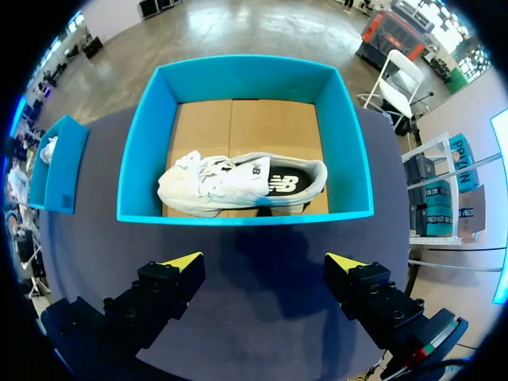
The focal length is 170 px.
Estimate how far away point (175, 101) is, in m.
0.320
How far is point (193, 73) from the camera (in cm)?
25.1
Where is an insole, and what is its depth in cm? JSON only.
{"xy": [286, 182], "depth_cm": 28.8}
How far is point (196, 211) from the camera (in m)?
0.258
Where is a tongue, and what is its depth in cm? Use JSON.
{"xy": [248, 176], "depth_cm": 21.7}
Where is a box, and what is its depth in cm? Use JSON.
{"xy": [226, 77], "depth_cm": 28.1}
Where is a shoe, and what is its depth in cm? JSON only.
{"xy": [200, 186], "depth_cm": 23.4}
